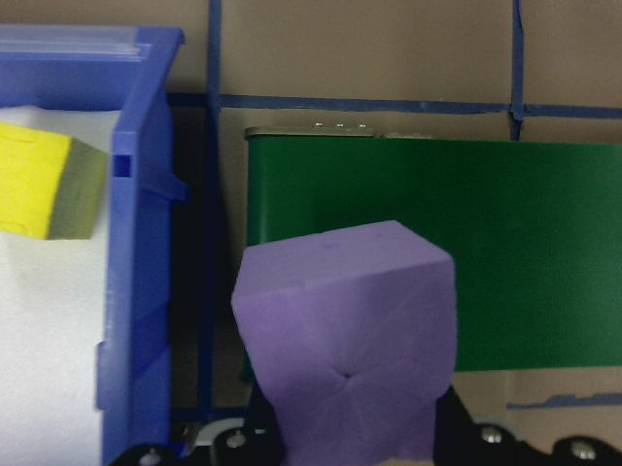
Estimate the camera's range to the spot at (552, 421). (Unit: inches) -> 14.2in
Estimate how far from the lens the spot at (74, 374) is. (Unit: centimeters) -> 30.4cm
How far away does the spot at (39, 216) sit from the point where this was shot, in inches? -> 9.7in
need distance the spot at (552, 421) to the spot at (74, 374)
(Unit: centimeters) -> 36.2cm
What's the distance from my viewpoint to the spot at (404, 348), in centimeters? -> 13.0cm
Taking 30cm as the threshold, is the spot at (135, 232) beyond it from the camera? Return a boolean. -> false
